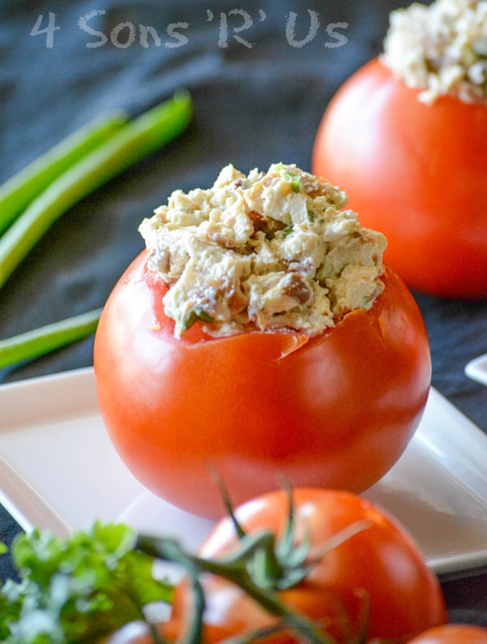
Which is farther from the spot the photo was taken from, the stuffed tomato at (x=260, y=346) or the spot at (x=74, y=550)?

It would be the stuffed tomato at (x=260, y=346).

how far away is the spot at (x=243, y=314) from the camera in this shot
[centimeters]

Roughly 36.4 cm.

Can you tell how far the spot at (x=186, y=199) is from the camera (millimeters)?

It's 386 mm away.

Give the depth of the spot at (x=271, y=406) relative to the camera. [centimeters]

Maybe 36.5 cm.

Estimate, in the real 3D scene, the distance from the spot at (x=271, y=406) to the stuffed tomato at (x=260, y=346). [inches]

roughly 0.6 in

